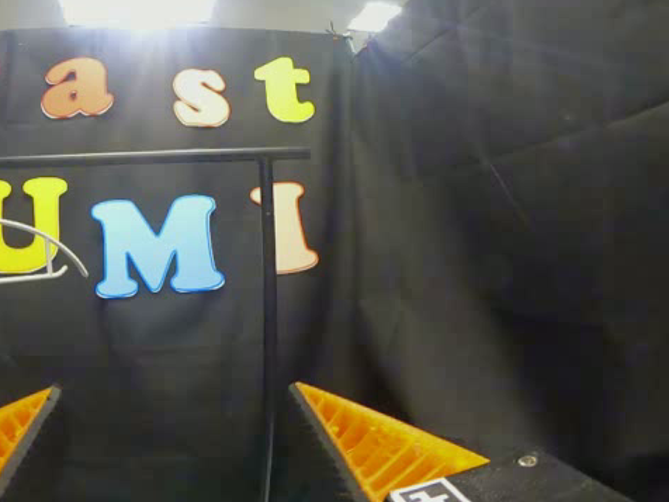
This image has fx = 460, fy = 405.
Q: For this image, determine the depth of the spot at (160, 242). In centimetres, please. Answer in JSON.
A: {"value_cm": 117.9}
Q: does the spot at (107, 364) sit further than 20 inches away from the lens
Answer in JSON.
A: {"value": true}
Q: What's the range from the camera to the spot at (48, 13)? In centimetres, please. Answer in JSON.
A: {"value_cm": 230.0}
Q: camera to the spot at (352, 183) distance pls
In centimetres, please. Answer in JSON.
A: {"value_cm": 142.1}
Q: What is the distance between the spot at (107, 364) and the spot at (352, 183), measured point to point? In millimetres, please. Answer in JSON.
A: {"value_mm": 941}
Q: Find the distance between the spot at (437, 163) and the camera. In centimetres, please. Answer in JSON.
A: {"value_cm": 111.9}
